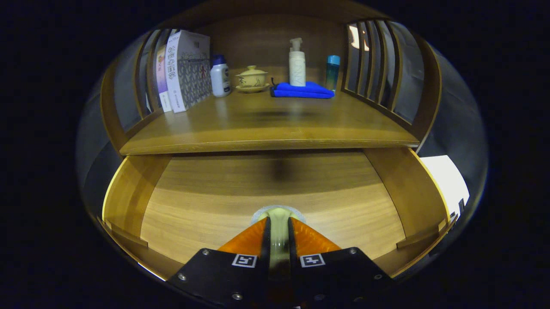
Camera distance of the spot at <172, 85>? approx. 6.9 inches
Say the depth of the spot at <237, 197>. approx. 8.2 inches
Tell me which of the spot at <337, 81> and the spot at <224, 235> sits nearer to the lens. the spot at <224, 235>
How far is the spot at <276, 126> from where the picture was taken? approx. 6.3 inches
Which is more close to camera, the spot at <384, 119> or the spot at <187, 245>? the spot at <187, 245>
